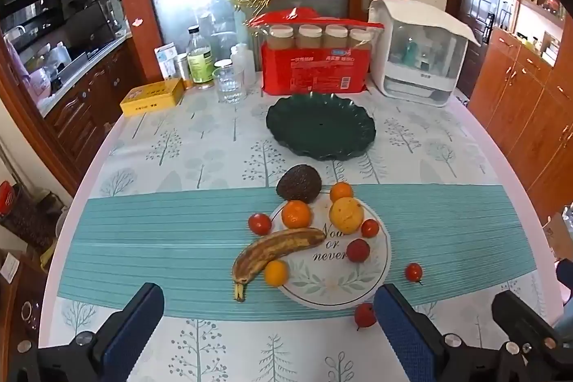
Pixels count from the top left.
**For a viewer looking at a mirror reflection of this photo, which item sits on the left-hand side, the small orange at (295, 213) or the white appliance at (420, 50)?**
the white appliance

**On the horizontal interval spanning the centers of the small orange at (295, 213) and the white appliance at (420, 50), which end, left or right, is the small orange at (295, 213) at?**
left

